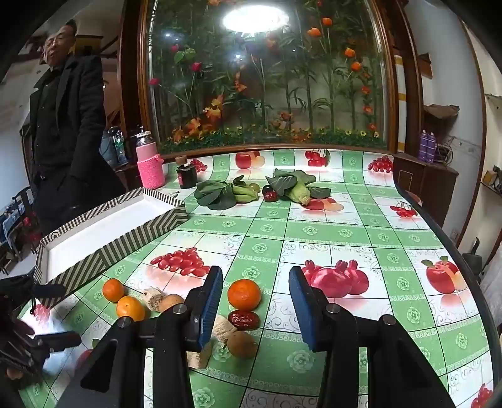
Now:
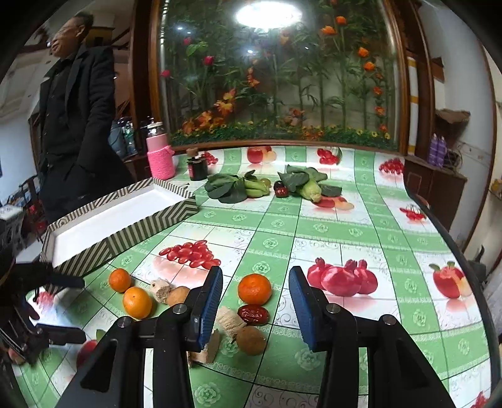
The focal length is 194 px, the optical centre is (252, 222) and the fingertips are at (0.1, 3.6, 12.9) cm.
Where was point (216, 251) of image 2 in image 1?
[206, 258]
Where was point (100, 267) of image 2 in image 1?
[94, 278]
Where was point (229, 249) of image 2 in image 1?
[219, 255]
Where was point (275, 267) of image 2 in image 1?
[264, 272]
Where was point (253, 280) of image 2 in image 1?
[242, 286]
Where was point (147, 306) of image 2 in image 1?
[140, 314]
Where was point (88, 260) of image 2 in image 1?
[82, 272]
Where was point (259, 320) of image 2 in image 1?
[249, 325]
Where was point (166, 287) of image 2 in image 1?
[158, 295]
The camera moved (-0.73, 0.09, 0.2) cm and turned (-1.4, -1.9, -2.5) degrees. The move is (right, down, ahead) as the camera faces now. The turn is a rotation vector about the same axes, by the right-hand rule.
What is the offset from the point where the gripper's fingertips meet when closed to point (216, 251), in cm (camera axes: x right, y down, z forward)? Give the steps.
Same point in image 1: (206, 258)
Lens distortion: small
Without the rotation = (206, 258) rotated by (1.4, 1.9, 2.5) degrees = (212, 251)
Shift in x = 212 - 216 = -4 px, too small to triangulate
Depth ≈ 25.9 cm
Right of the camera = (x - centre x) * depth / focal length = (216 - 252) * 25.9 / 194 = -4.8 cm
Down from the camera = (y - centre y) * depth / focal length = (251 - 222) * 25.9 / 194 = 3.9 cm
Offset = (right, down, depth) - fingertips = (-4.8, 3.9, 25.9) - (0.1, 3.6, 12.9) = (-4.9, 0.3, 13.0) cm
Between the fingers? no
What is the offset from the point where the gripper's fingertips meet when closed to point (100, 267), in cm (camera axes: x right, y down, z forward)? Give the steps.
Same point in image 1: (94, 278)
Lens distortion: too large to triangulate
Depth ≈ 23.1 cm
Right of the camera ≈ -24.1 cm
Down from the camera ≈ 7.0 cm
Offset = (right, down, depth) - fingertips = (-24.1, 7.0, 23.1) - (0.1, 3.6, 12.9) = (-24.2, 3.4, 10.2) cm
Between the fingers? no
